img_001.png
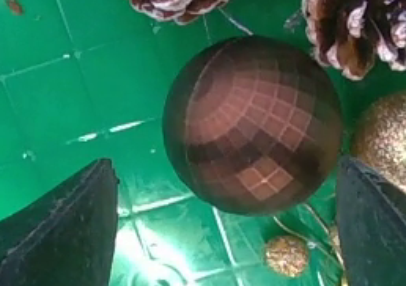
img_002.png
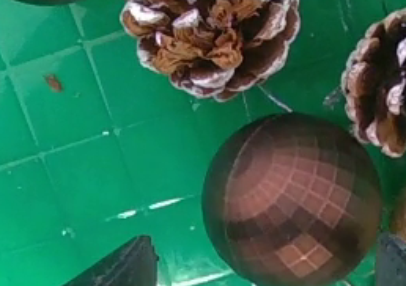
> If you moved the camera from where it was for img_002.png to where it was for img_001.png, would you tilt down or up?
down
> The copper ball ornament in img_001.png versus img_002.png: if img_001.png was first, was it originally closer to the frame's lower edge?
no
